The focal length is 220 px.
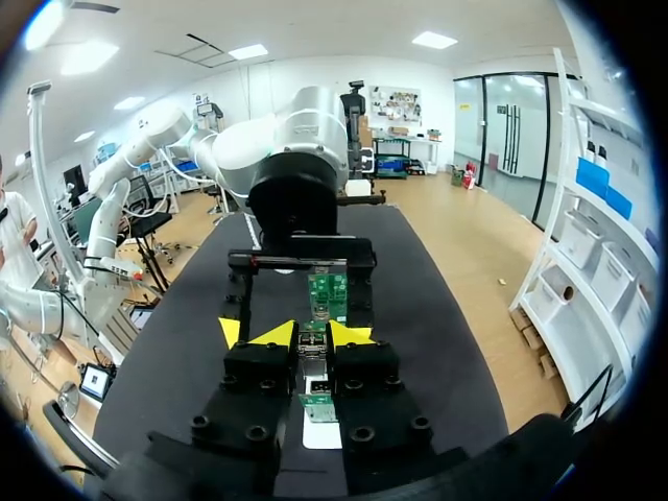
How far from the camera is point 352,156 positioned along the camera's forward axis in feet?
7.775

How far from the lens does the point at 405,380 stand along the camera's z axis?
0.265 metres

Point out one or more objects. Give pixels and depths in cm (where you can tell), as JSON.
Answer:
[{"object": "module", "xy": [314, 347]}, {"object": "board", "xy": [331, 293], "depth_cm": 28.3}]

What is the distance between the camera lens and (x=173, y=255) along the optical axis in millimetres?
2023

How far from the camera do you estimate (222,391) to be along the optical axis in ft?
0.196

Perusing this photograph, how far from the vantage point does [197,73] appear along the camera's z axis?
2.723m

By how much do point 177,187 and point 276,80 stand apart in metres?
2.988

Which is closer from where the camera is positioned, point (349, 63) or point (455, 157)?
point (349, 63)

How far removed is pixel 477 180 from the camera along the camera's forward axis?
333.5 centimetres

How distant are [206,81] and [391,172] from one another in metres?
3.897

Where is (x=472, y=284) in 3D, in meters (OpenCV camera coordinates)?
(1.144, 0.311, 1.353)

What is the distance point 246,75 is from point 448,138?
4033 mm

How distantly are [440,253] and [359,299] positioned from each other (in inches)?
72.83

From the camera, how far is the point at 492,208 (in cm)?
245.1

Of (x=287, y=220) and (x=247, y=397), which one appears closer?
(x=247, y=397)

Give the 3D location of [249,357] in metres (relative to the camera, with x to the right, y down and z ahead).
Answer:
(-0.027, 0.044, 0.073)

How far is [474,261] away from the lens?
5.138ft

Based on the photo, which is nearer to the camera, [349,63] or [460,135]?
[349,63]
